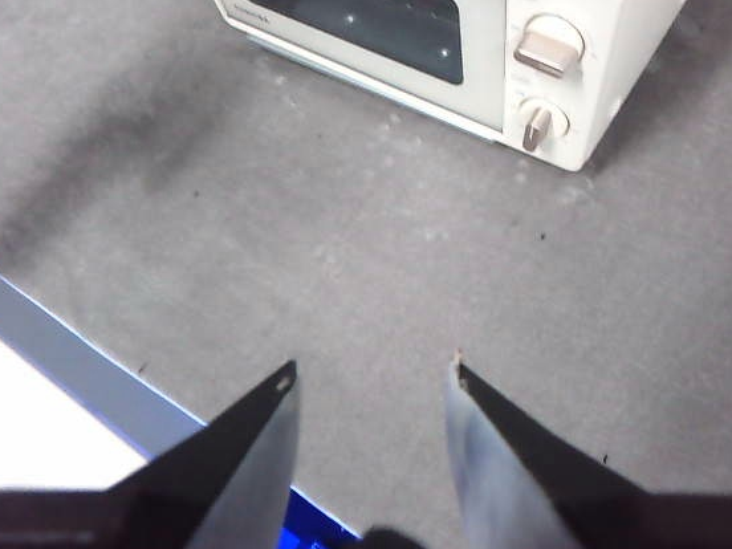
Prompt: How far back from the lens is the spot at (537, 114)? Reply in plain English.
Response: From the lens, the spot at (537, 114) is about 39.7 cm away.

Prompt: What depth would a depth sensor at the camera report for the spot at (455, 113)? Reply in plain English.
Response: The spot at (455, 113) has a depth from the camera of 47.8 cm.

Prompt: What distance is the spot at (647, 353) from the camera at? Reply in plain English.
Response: The estimated depth of the spot at (647, 353) from the camera is 41.5 cm.

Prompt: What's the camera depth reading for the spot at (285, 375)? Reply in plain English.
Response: The spot at (285, 375) has a depth from the camera of 12.0 cm.

